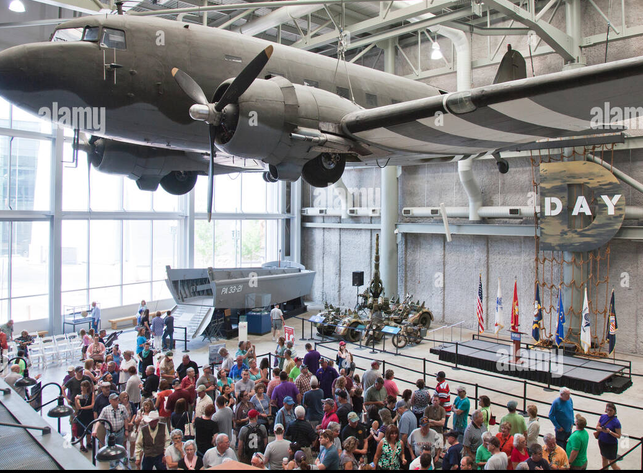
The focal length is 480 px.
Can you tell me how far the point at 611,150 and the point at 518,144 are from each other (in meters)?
7.36

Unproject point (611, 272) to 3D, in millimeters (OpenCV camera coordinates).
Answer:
(9953, 1232, 16025)

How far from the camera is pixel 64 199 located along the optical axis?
65.0 feet

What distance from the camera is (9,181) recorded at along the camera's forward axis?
18.3m

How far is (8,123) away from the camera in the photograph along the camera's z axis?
59.5ft

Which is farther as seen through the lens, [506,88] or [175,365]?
[175,365]

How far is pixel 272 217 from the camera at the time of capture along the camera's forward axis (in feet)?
89.7

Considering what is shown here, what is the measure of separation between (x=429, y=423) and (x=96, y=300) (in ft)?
58.5

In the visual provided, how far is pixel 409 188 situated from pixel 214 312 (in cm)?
1057

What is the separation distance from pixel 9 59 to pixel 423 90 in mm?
9190

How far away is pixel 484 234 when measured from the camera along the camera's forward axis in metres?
19.0

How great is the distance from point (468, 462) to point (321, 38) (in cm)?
1560

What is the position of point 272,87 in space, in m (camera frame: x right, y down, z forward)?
(-0.79, -2.44, 7.89)

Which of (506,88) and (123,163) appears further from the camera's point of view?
(123,163)

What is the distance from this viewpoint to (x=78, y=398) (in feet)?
27.6

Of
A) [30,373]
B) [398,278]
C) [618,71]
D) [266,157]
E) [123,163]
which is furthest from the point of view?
[398,278]

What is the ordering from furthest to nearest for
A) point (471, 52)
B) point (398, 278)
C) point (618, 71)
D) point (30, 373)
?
point (398, 278)
point (471, 52)
point (30, 373)
point (618, 71)

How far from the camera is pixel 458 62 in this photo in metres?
18.0

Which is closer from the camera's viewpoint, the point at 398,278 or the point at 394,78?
the point at 394,78

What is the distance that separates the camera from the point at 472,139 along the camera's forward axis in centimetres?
937

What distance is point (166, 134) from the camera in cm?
931

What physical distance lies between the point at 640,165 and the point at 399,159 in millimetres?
9613

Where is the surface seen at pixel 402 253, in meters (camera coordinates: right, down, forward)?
(3.86, 0.82, 22.73)
